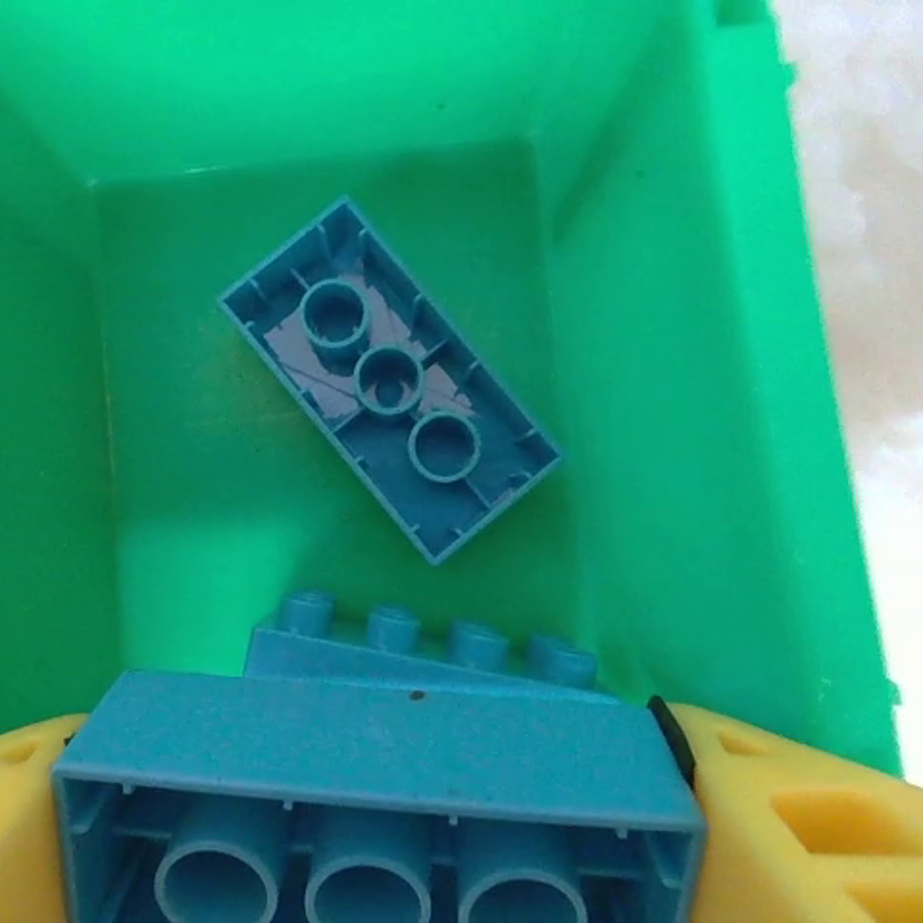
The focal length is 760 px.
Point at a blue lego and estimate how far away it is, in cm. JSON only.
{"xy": [377, 366], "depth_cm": 14.7}
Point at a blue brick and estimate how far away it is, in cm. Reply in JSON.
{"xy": [304, 643], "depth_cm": 13.0}
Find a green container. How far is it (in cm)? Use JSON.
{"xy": [56, 481], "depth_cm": 13.7}
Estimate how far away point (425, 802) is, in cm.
6.8
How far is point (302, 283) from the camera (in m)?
0.151
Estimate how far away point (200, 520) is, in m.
0.162
